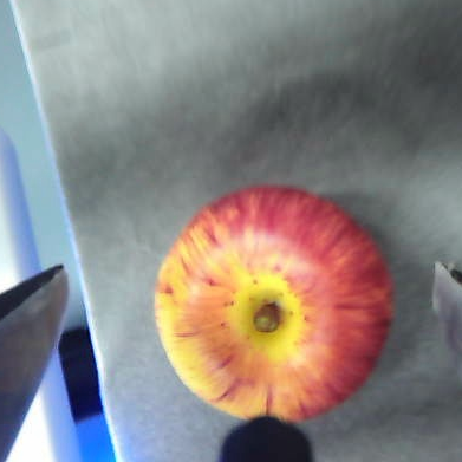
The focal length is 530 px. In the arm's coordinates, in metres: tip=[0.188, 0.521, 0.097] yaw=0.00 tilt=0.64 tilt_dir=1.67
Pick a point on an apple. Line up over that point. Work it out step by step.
Apple: at (274, 305)
Where the gripper would land: (263, 284)
Gap right in the image: about 0.003 m
Gap up in the image: about -0.006 m
Image right, in the arm's axes = (cos(yaw), sin(yaw)) = (cos(0.00), sin(0.00)) = (1.000, 0.000)
Image up, in the arm's axes = (-sin(yaw), cos(yaw)) = (0.000, 1.000)
Move = gap right * image right + gap up * image up = 0.003 * (1.000, 0.000) + (-0.006) * (0.000, 1.000) = (0.003, -0.006) m
Target = tip + move = (0.188, 0.521) + (0.003, -0.006) = (0.191, 0.515) m
Length of the move = sqrt(0.003^2 + (-0.006)^2) = 0.007 m
Lined up before the move (within 0.02 m)? 0.007 < 0.02, so yes
